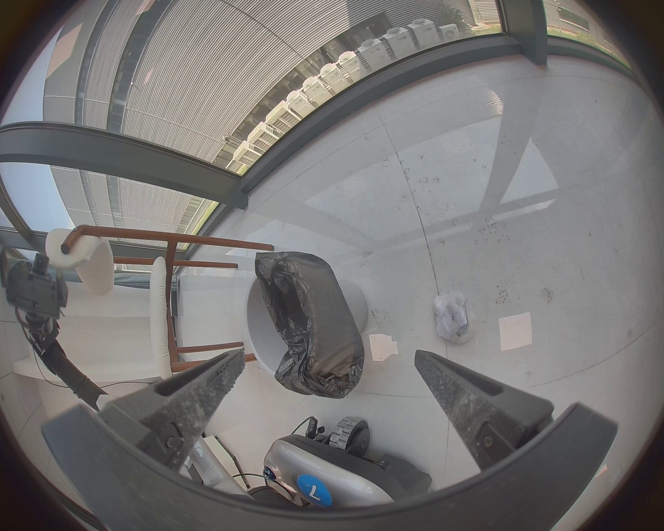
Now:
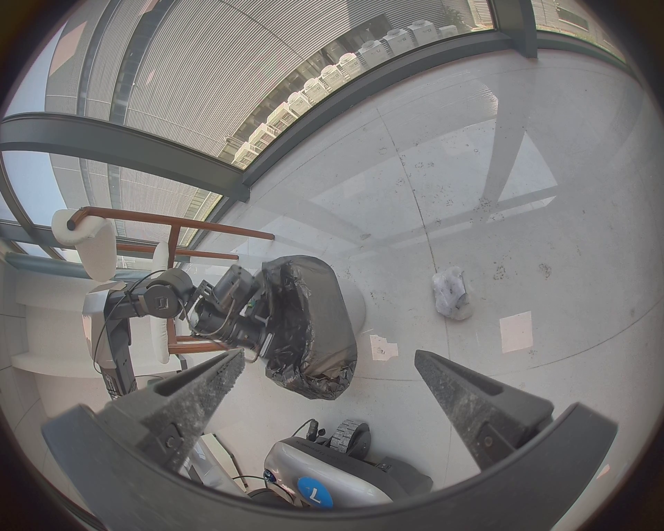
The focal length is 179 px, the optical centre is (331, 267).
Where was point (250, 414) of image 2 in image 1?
[251, 419]
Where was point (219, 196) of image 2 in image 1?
[217, 202]
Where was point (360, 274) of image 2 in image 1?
[361, 292]
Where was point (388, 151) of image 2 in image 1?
[392, 163]
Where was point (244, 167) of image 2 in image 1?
[242, 171]
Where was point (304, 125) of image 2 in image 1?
[304, 130]
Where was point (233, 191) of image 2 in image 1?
[230, 198]
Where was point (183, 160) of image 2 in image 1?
[179, 167]
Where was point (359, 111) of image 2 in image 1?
[361, 117]
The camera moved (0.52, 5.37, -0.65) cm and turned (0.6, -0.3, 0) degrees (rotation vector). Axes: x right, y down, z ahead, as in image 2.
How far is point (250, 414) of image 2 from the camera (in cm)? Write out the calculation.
Match in image 1: (251, 419)
Lens distortion: too large to triangulate
Estimated depth ≈ 81.4 cm
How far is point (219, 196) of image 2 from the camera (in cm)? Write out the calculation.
Match in image 1: (217, 202)
Lens distortion: too large to triangulate
Estimated depth ≈ 107.0 cm
